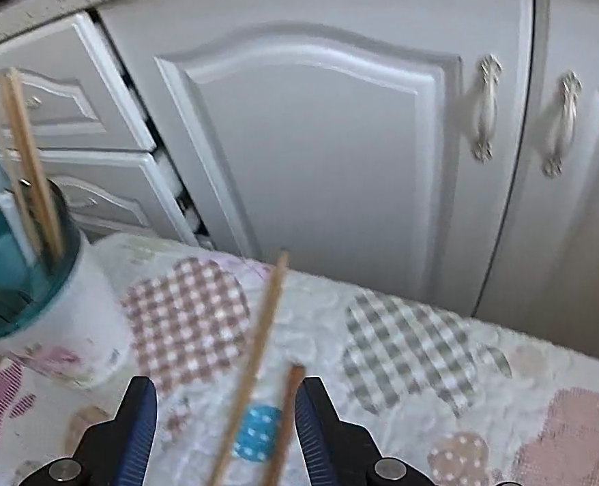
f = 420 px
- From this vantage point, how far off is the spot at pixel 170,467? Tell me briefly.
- 25.8 cm or so.
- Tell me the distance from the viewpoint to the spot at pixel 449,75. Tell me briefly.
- I'd say 33.3 cm.
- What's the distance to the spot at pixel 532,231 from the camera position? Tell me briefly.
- Its depth is about 42.0 cm.
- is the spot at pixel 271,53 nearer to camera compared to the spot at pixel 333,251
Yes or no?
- yes
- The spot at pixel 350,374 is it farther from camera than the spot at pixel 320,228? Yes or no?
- no
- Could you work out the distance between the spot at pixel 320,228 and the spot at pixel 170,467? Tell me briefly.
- roughly 38.0 cm
